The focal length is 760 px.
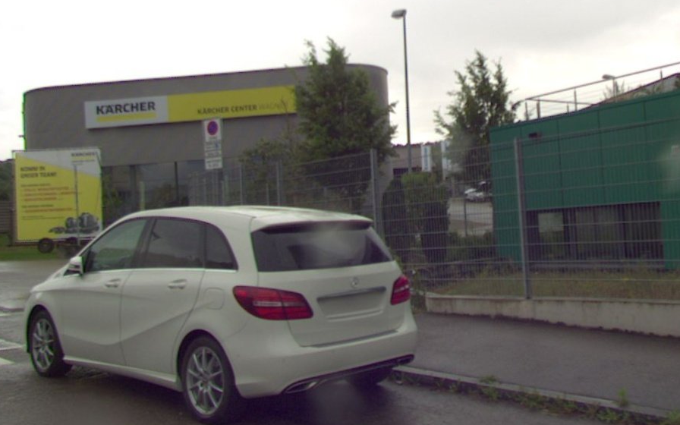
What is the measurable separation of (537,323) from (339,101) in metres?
13.3

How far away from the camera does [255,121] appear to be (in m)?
41.9

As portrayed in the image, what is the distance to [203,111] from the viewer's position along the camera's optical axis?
42415 mm

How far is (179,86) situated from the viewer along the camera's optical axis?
4295 cm

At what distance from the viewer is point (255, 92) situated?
139 ft

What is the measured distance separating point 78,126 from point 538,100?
31.6 meters

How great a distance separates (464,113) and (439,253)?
15.1 m

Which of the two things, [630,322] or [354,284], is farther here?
[630,322]

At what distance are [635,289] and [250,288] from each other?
30.6ft

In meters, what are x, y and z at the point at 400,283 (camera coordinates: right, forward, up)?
(0.48, 6.02, -0.55)

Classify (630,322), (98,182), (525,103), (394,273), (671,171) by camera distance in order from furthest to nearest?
(98,182)
(525,103)
(671,171)
(630,322)
(394,273)

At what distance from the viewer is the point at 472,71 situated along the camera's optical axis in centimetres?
2405

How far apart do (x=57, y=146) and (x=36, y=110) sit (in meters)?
2.44

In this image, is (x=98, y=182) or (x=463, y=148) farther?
(x=98, y=182)

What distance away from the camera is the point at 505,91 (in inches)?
942

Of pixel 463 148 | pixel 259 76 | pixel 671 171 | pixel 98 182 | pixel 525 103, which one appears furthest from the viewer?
pixel 259 76

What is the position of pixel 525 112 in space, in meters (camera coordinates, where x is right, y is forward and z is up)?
(4.95, 19.74, 2.57)

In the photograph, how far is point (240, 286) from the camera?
5384mm

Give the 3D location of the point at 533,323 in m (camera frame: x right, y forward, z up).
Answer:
(2.23, 8.58, -1.24)

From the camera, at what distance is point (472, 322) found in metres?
9.30

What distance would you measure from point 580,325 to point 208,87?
3685 centimetres

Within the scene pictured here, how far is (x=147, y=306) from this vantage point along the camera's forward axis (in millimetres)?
6040
